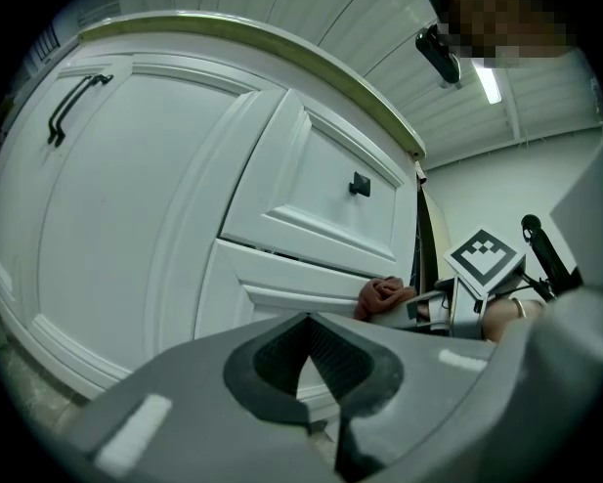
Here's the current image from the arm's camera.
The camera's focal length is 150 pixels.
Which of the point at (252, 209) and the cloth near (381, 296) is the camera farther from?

the cloth near (381, 296)

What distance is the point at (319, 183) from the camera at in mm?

175 millimetres

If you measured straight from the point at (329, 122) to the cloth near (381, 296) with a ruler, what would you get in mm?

248 millimetres

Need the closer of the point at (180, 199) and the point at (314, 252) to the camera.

the point at (180, 199)

